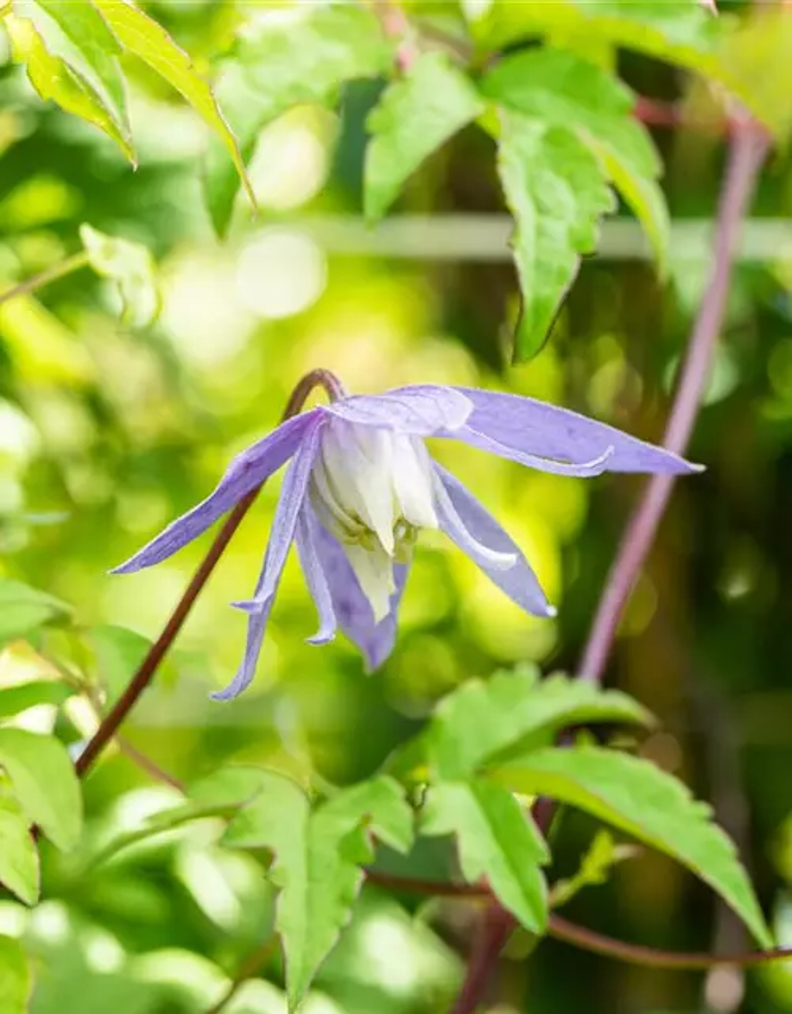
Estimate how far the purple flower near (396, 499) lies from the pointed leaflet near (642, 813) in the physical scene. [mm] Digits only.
52
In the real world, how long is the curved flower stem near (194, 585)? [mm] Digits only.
50
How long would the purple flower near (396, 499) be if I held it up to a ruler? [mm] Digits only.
62
